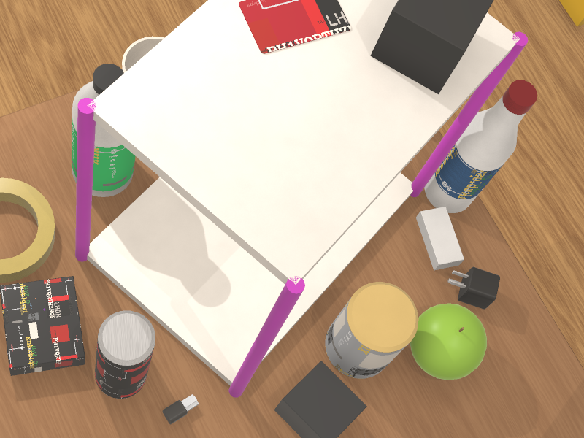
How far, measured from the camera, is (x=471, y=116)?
42.69 inches

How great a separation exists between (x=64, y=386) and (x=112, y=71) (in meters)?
0.326

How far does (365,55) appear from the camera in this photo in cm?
93.0

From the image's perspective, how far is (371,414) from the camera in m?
1.150

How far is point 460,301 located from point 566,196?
987mm

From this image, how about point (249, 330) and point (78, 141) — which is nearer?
point (78, 141)

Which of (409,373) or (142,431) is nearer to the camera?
(142,431)

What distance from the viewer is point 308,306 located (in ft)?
3.837

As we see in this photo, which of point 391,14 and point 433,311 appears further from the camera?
point 433,311

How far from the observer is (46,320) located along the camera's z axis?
3.591ft

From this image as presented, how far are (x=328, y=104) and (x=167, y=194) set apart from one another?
13.35 inches

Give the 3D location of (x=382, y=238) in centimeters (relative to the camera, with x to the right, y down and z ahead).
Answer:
(10.4, 2.2, 123.4)

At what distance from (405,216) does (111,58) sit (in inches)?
38.80

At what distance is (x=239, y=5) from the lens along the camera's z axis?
925 millimetres

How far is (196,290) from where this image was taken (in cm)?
115.2

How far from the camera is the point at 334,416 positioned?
1091mm

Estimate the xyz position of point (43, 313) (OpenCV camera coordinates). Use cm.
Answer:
(-25.2, 9.6, 109.7)
